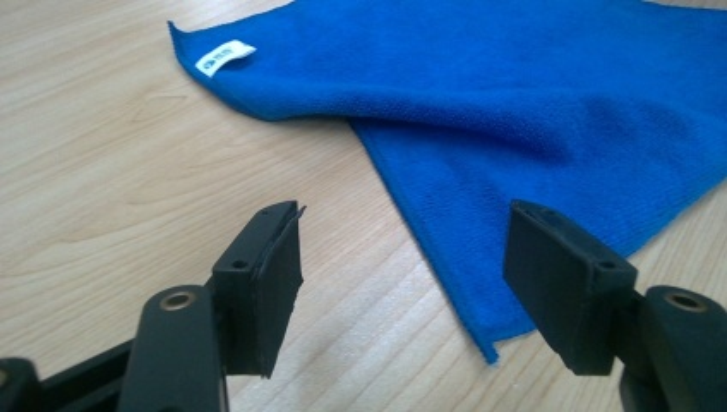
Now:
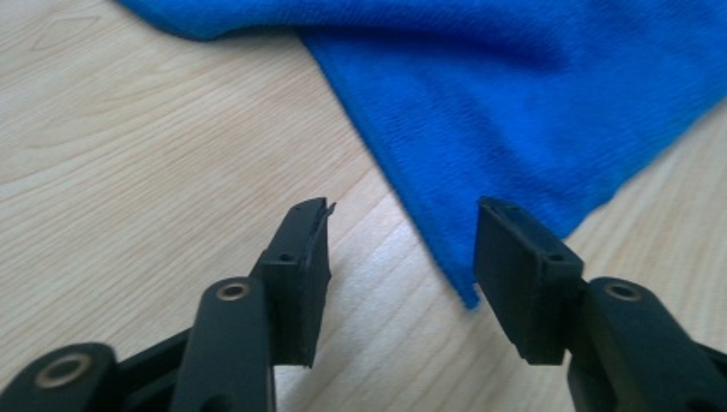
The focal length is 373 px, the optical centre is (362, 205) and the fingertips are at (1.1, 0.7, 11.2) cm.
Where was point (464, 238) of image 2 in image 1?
[486, 303]
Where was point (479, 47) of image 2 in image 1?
[498, 142]
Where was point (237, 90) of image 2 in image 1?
[297, 164]
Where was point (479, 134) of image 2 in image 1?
[498, 215]
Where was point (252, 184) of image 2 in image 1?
[310, 246]
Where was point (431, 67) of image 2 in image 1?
[458, 156]
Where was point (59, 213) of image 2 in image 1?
[152, 260]
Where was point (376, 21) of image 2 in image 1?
[416, 118]
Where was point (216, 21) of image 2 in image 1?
[285, 109]
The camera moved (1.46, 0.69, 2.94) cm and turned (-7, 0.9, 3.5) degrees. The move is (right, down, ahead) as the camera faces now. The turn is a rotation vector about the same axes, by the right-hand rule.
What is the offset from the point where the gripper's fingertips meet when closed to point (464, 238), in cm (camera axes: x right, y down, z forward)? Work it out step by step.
Same point in image 1: (486, 303)
Lens distortion: small
With the camera's turn undone = (486, 303) rotated by (7, -0.9, -3.5) degrees = (481, 248)
Parallax in x = 481 − 464 = 17 px
Pixels from centre = 481 − 362 = 119 px
Depth = (focal length × move right − pixels from centre × move ahead) / parallax = (373 × 1.46 − 119 × 2.94) / 17 = (544.58 − 349.86) / 17 = 194.72 / 17 = 11.5 cm
Right of the camera = (x − centre x) × depth / focal length = (464 − 362) × 11.5 / 373 = 3.1 cm
Down from the camera = (y − centre y) × depth / focal length = (238 − 205) × 11.5 / 373 = 1.0 cm
From the fingertips = (right, down, depth) − fingertips = (3.1, 1.0, 11.5) − (1.1, 0.7, 11.2) = (2.0, 0.3, 0.3) cm
Between the fingers? maybe
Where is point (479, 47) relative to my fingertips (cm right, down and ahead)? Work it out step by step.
Same point in image 1: (498, 142)
Lens distortion: small
With the camera's turn undone = (498, 142) rotated by (7, -0.9, -3.5) degrees = (490, 86)
Parallax in y = 86 − 47 = 39 px
Pixels from centre = 86 − 205 = -119 px
Depth = (focal length × move down − pixels from centre × move ahead) / parallax = (373 × 0.69 − (-119) × 2.94) / 39 = (257.37 − (-349.86)) / 39 = 607.23 / 39 = 15.6 cm
Right of the camera = (x − centre x) × depth / focal length = (479 − 362) × 15.6 / 373 = 4.9 cm
Down from the camera = (y − centre y) × depth / focal length = (47 − 205) × 15.6 / 373 = -6.6 cm
From the fingertips = (right, down, depth) − fingertips = (4.9, -6.6, 15.6) − (1.1, 0.7, 11.2) = (3.8, -7.3, 4.4) cm
Between the fingers? no
